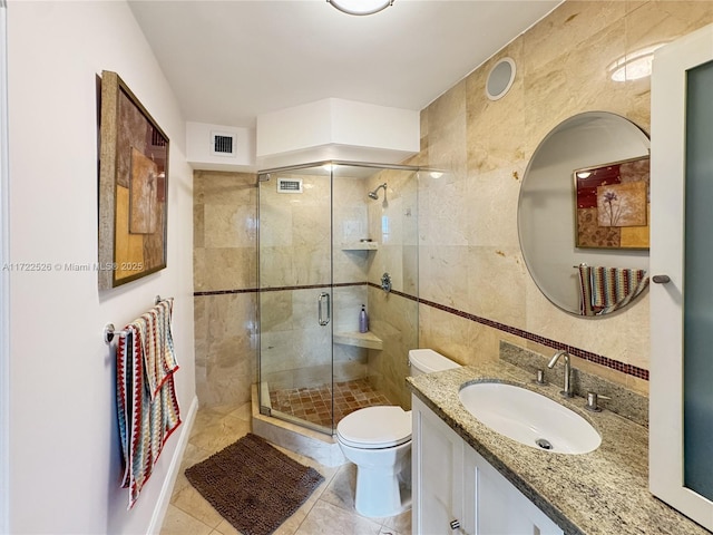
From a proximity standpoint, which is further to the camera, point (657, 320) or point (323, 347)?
point (323, 347)

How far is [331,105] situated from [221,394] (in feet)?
8.78

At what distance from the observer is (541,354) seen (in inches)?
55.3

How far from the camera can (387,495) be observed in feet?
5.67

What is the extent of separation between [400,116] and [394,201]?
0.68m

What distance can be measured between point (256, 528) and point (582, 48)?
2674 millimetres

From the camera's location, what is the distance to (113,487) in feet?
3.64

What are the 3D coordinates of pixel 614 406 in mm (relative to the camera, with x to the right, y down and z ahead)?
(936, 504, 1123)

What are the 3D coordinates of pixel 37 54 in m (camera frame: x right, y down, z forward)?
(-0.73, -0.49, 0.71)

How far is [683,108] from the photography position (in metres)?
0.69

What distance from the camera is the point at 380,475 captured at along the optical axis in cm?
172

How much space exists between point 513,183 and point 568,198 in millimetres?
289

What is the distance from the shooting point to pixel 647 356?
105 cm

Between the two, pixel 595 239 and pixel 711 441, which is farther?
pixel 595 239

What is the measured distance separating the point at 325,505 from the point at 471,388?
116 cm

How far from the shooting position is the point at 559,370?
1328mm

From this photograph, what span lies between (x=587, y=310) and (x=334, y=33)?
1.63 meters

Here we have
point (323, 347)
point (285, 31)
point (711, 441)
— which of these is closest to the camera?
point (711, 441)

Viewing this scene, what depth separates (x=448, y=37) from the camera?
149 cm

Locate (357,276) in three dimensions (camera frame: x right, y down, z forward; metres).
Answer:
(0.01, 0.09, 2.99)

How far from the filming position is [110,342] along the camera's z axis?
110cm

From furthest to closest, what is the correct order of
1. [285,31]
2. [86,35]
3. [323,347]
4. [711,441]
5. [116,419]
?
[323,347] > [285,31] > [116,419] > [86,35] > [711,441]

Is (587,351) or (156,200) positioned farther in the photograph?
(156,200)
